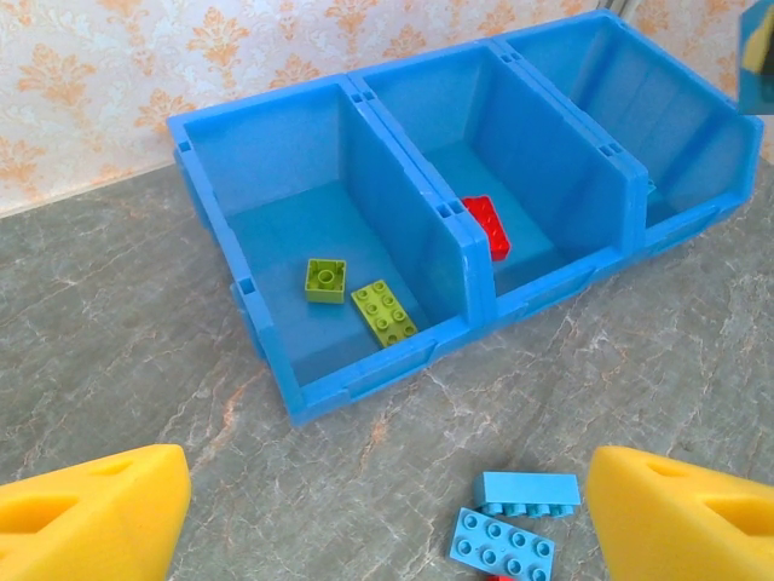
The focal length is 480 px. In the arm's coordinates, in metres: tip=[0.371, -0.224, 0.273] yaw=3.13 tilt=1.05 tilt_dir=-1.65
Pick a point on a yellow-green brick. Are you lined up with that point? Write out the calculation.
Yellow-green brick: pixel (375, 299)
Spot straight below the gripper: (350, 566)
Gap right in the picture ≈ 0.014 m
Gap up in the picture ≈ 0.195 m
Picture right, in the arm's axes = (cos(yaw), sin(yaw)) = (cos(3.13), sin(3.13)) = (-1.000, 0.012)
Picture up, in the arm's axes = (-sin(yaw), cos(yaw)) = (-0.012, -1.000)
Move = gap right × picture right + gap up × picture up = 0.014 × (-1.000, 0.012) + 0.195 × (-0.012, -1.000) = (-0.016, -0.195) m
Target = tip + move = (0.371, -0.224) + (-0.016, -0.195) = (0.355, -0.419) m
Length of the move = √((-0.016)² + (-0.195)²) = 0.196 m
Lined up (within 0.02 m)? 0.196 ≥ 0.02, so no
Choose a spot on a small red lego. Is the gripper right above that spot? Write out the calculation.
Small red lego: pixel (498, 248)
Spot straight below the gripper: (350, 566)
Gap right in the picture ≈ 0.125 m
Gap up in the picture ≈ 0.248 m
Picture right, in the arm's axes = (cos(yaw), sin(yaw)) = (cos(3.13), sin(3.13)) = (-1.000, 0.012)
Picture up, in the arm's axes = (-sin(yaw), cos(yaw)) = (-0.012, -1.000)
Move = gap right × picture right + gap up × picture up = 0.125 × (-1.000, 0.012) + 0.248 × (-0.012, -1.000) = (-0.128, -0.246) m
Target = tip + move = (0.371, -0.224) + (-0.128, -0.246) = (0.243, -0.470) m
Length of the move = √((-0.128)² + (-0.246)²) = 0.277 m
Lined up (within 0.02 m)? 0.277 ≥ 0.02, so no
